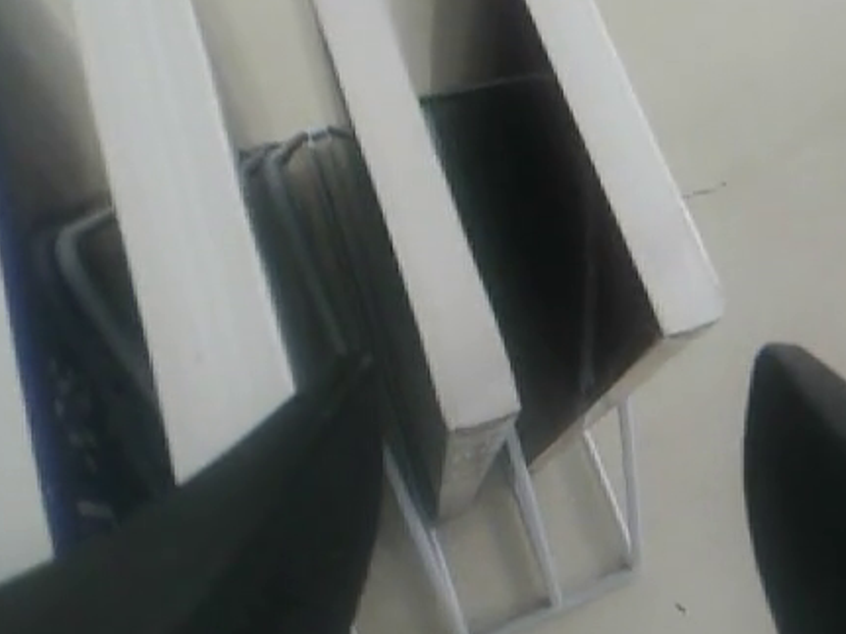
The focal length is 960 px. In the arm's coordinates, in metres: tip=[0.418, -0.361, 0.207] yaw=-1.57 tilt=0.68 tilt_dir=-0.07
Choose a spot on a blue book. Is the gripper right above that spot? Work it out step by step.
Blue book: pixel (24, 348)
Going straight down, the gripper lands at: (532, 500)
Error right in the image: about -0.076 m
Error up in the image: about 0.016 m
Image right, in the arm's axes = (cos(yaw), sin(yaw)) = (cos(-1.57), sin(-1.57)) = (0.001, -1.000)
Image up, in the arm's axes = (-sin(yaw), cos(yaw)) = (1.000, 0.001)
Move = error right * image right + error up * image up = -0.076 * (0.001, -1.000) + 0.016 * (1.000, 0.001) = (0.016, 0.076) m
New position = tip + move = (0.418, -0.361) + (0.016, 0.076) = (0.434, -0.285) m
Distance to move = sqrt(0.016^2 + 0.076^2) = 0.078 m
Lined up (within 0.02 m)? 0.078 >= 0.02, so no
